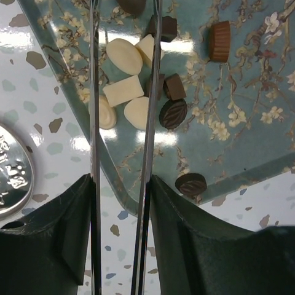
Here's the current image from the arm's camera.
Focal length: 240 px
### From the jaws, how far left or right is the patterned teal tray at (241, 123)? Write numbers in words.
right five inches

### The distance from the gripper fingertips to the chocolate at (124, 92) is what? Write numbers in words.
five inches

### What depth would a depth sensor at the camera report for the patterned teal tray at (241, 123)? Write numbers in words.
eleven inches

